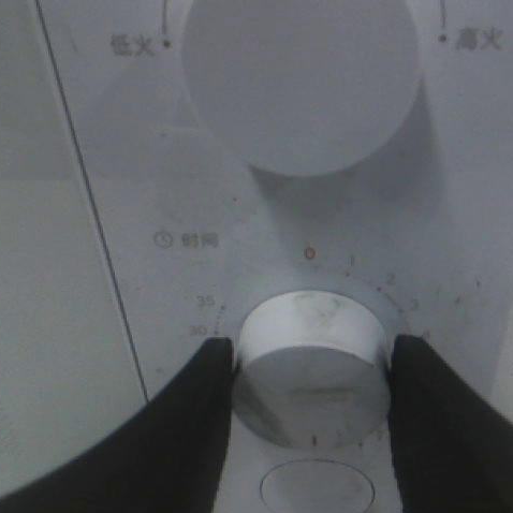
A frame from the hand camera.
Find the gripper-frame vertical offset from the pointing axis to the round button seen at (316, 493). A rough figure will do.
Down: 6 centimetres
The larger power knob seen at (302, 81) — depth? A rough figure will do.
8 centimetres
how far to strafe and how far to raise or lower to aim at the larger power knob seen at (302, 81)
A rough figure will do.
Left: 0 centimetres / up: 6 centimetres
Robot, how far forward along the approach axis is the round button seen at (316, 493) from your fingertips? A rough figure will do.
3 centimetres
